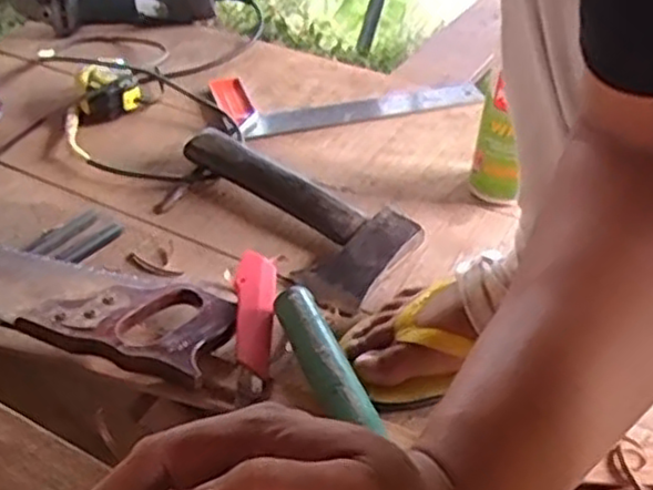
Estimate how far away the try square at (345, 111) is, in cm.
89.8
